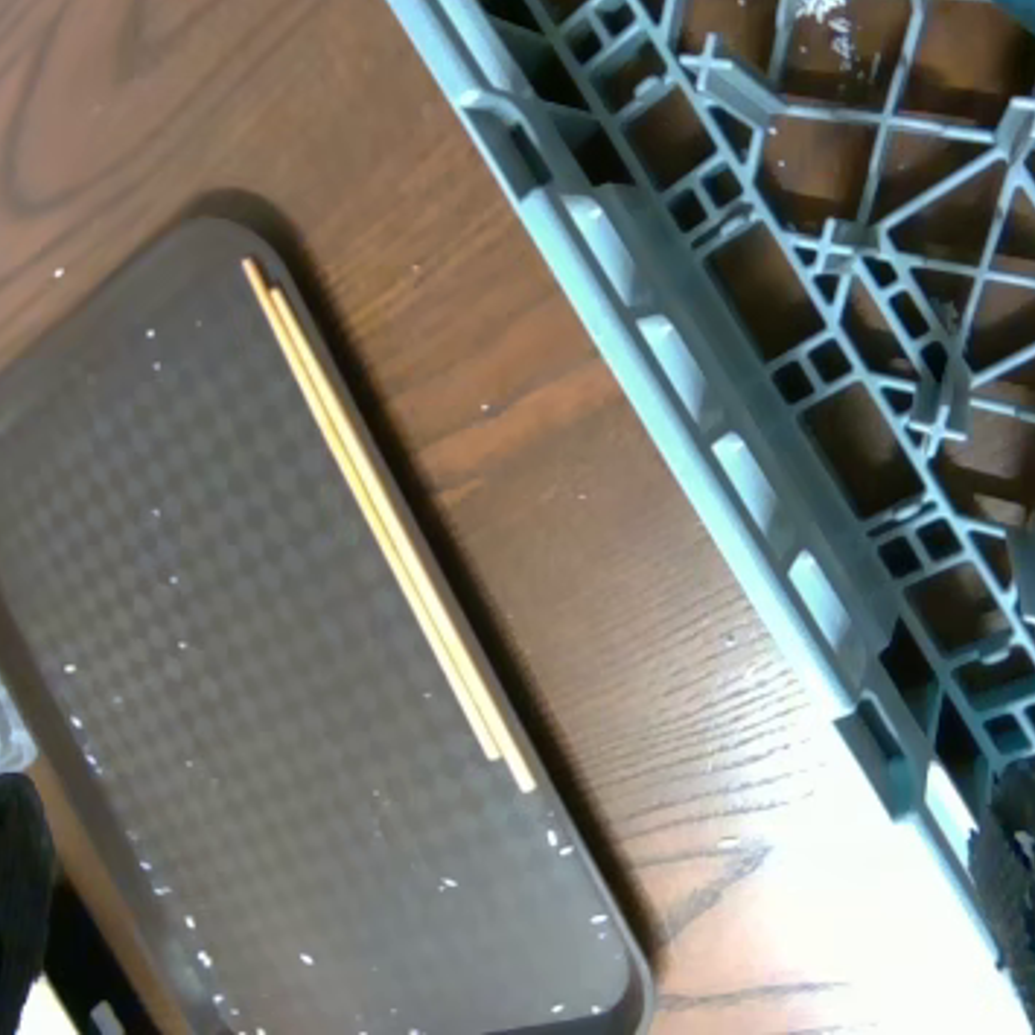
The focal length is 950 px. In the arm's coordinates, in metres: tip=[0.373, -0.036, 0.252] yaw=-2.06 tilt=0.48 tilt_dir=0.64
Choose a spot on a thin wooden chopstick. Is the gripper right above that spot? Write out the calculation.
Thin wooden chopstick: at (327, 412)
Going straight down, the gripper lands at: (822, 462)
Error right in the picture ≈ -0.204 m
Error up in the picture ≈ 0.001 m
Picture right, in the arm's axes = (cos(yaw), sin(yaw)) = (cos(-2.06), sin(-2.06)) = (-0.470, -0.883)
Picture up, in the arm's axes = (-sin(yaw), cos(yaw)) = (0.883, -0.470)
Move = error right · picture right + error up · picture up = -0.204 · (-0.470, -0.883) + 0.001 · (0.883, -0.470) = (0.097, 0.180) m
New position = tip + move = (0.373, -0.036) + (0.097, 0.180) = (0.470, 0.144) m
Length of the move = √(0.097² + 0.180²) = 0.204 m
Lined up (within 0.02 m)? 0.204 ≥ 0.02, so no
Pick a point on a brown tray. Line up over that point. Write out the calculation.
Brown tray: at (368, 893)
Going straight down, the gripper lands at: (822, 462)
Error right in the picture ≈ -0.197 m
Error up in the picture ≈ -0.238 m
Picture right, in the arm's axes = (cos(yaw), sin(yaw)) = (cos(-2.06), sin(-2.06)) = (-0.470, -0.883)
Picture up, in the arm's axes = (-sin(yaw), cos(yaw)) = (0.883, -0.470)
Move = error right · picture right + error up · picture up = -0.197 · (-0.470, -0.883) + (-0.238) · (0.883, -0.470) = (-0.118, 0.286) m
New position = tip + move = (0.373, -0.036) + (-0.118, 0.286) = (0.255, 0.250) m
Length of the move = √((-0.118)² + 0.286²) = 0.309 m
Lined up already (within 0.02 m)? 0.309 ≥ 0.02, so no
